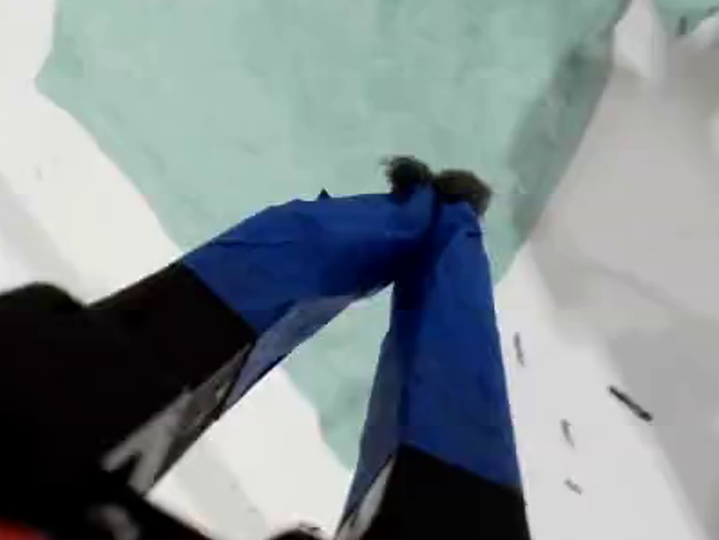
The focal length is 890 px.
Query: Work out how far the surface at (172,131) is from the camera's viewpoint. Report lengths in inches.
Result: 16.0 in
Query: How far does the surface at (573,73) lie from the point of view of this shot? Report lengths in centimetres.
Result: 27.8 cm
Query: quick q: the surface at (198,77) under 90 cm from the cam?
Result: yes
